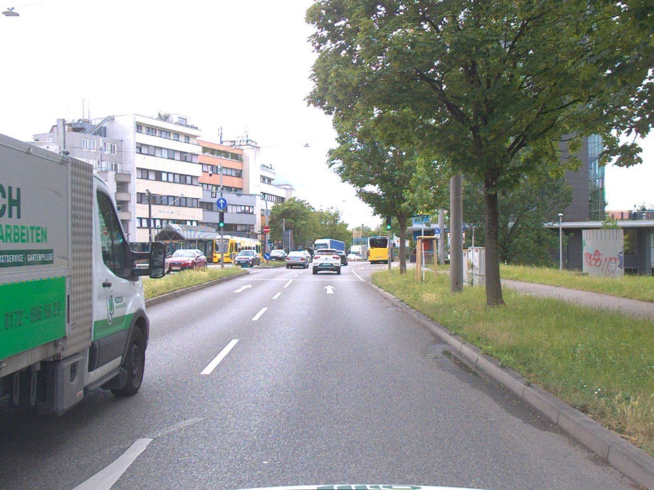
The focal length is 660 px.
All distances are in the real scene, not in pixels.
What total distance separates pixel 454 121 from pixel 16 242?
12064mm

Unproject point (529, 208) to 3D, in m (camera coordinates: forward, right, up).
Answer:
(53.58, 16.47, 2.82)

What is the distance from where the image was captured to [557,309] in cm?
1239

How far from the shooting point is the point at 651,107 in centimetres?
792

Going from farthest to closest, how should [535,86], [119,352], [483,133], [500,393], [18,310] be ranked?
[483,133] → [535,86] → [500,393] → [119,352] → [18,310]

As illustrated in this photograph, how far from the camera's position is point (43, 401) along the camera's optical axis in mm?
4390

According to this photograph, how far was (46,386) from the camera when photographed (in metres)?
4.44

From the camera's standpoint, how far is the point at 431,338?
1116 centimetres

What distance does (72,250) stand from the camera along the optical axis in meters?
4.98

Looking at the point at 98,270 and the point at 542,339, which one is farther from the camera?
the point at 542,339

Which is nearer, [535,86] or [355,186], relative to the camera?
[535,86]

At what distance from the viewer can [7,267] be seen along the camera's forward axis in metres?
3.65

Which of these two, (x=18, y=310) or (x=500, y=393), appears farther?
(x=500, y=393)

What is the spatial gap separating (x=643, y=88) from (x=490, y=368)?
12.6 feet

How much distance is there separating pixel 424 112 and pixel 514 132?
6.88 ft

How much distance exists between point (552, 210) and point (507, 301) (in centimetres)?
4044

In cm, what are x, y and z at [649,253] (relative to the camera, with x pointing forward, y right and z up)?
(6239, 3065, -76)

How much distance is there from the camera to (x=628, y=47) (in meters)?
6.48

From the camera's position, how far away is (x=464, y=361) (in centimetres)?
960

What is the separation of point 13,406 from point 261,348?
5.97 meters

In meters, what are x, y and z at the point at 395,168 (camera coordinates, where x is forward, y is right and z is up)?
(30.08, 3.13, 3.36)

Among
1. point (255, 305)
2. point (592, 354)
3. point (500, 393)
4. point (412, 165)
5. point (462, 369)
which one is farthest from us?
point (412, 165)

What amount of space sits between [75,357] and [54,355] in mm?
506
